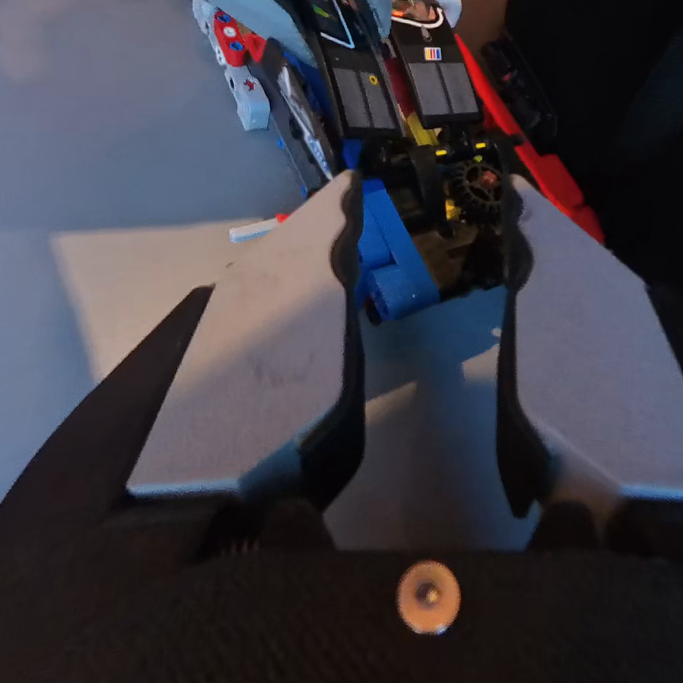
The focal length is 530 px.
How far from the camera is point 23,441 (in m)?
0.161

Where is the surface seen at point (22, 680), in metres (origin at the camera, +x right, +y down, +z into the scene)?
(-0.027, 0.029, 0.061)

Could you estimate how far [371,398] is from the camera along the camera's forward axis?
0.597 ft

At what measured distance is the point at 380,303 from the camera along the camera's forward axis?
144 millimetres

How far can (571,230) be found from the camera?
0.098 meters

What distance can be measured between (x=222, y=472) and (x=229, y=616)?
18 mm

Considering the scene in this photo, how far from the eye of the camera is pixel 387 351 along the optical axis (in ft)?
0.619

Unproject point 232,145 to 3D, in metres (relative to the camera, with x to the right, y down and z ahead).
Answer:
(-0.042, -0.078, 0.206)

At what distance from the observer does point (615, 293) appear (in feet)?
0.279

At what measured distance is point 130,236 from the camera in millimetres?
185

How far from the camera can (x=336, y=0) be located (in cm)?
14.4

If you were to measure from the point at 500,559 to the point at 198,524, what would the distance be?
0.110ft

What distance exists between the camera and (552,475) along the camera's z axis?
0.230 ft

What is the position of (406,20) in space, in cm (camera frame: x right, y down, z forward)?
(2.0, -10.5, 15.4)

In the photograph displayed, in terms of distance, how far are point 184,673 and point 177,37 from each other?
0.772 feet
